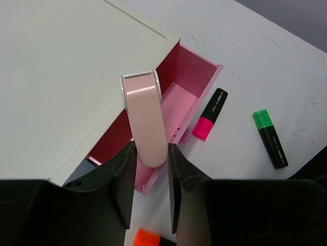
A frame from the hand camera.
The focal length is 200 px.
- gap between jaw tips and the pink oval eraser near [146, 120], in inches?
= 0.9
